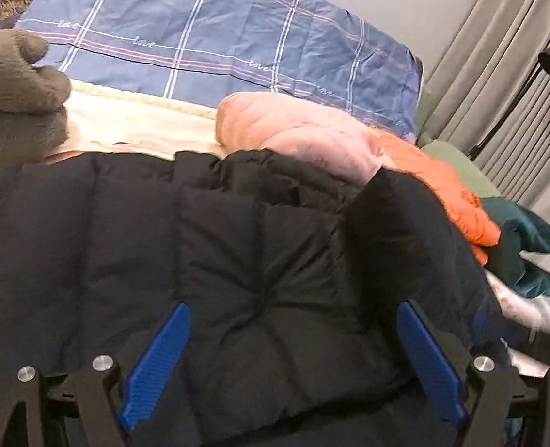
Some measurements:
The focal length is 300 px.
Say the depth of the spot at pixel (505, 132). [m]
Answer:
The spot at pixel (505, 132) sits about 1.026 m away.
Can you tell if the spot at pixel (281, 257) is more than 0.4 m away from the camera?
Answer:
No
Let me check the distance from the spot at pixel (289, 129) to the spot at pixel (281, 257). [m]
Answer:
Best guess: 0.206 m.
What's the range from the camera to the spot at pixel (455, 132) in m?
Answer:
Looks like 1.291 m.
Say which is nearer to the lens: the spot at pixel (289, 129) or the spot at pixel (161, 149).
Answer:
The spot at pixel (289, 129) is nearer.
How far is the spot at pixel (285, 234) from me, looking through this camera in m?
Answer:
Around 0.206 m.
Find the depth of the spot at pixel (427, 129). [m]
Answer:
About 1.453 m.
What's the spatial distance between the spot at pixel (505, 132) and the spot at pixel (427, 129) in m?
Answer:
Around 0.489 m, point to point.
